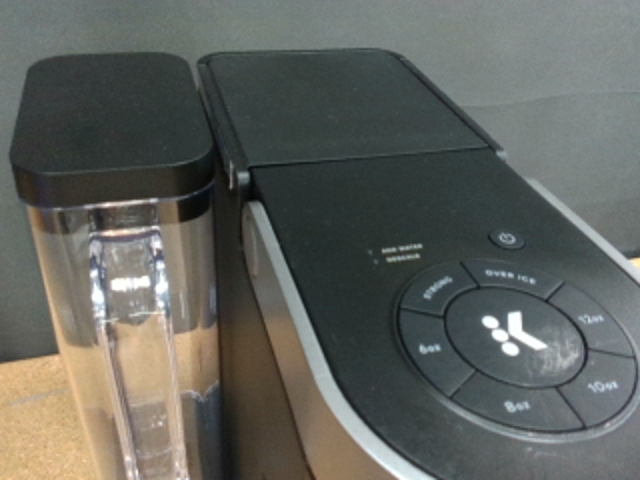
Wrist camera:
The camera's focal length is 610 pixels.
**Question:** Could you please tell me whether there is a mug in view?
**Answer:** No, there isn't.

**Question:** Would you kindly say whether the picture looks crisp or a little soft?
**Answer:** A little soft and grainy

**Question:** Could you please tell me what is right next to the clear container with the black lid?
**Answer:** A black and silver coffee machine

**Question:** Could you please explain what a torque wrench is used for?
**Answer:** It is used to tighten bolts or nuts to a specific torque.

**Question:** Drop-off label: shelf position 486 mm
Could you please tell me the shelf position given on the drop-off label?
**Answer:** 486 mm

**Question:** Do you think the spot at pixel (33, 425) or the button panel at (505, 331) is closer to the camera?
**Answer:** The button panel at (505, 331).

